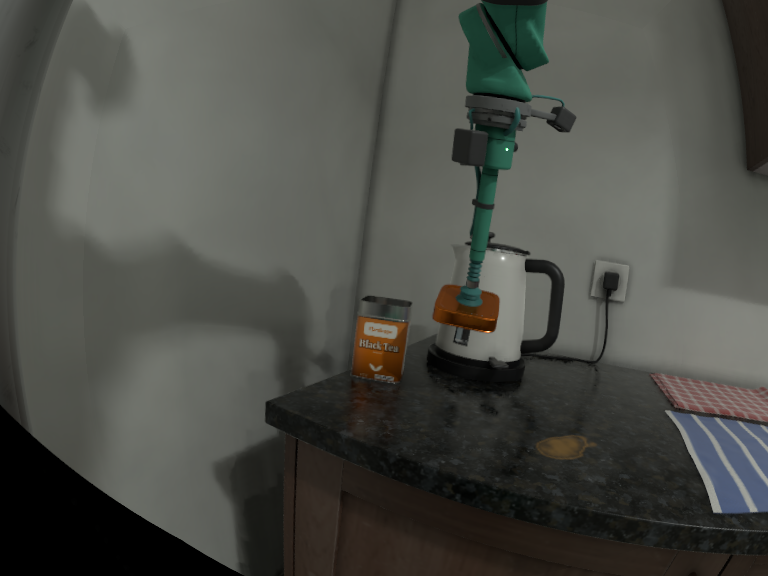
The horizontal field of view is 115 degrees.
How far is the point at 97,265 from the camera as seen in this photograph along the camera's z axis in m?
0.438

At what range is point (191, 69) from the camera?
50.1cm

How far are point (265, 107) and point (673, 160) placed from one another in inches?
35.65

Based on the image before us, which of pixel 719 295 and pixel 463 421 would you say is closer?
pixel 463 421

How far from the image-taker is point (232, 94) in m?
0.589

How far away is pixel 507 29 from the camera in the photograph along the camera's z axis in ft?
0.937

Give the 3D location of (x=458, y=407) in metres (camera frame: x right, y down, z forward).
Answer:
(0.097, 0.155, 0.474)

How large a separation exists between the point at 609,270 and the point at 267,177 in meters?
0.764

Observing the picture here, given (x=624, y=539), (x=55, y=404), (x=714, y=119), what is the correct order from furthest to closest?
(x=714, y=119), (x=55, y=404), (x=624, y=539)

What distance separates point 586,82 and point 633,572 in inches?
38.49

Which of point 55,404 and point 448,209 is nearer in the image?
point 55,404

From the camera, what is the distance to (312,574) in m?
0.458

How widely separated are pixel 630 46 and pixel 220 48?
942 millimetres

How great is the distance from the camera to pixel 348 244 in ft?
3.318

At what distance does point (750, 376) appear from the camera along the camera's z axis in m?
0.596

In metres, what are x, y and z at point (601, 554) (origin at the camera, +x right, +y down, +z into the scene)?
(0.221, 0.271, 0.279)

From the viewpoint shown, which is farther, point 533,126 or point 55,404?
point 533,126

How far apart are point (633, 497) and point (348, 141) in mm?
930

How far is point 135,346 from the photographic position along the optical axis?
1.678ft

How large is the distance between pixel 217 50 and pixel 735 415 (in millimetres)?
1099

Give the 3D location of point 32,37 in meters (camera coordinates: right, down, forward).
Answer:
(-0.117, -0.083, 0.068)

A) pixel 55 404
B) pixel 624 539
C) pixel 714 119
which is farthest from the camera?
pixel 714 119

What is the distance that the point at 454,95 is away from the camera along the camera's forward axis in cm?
92.5
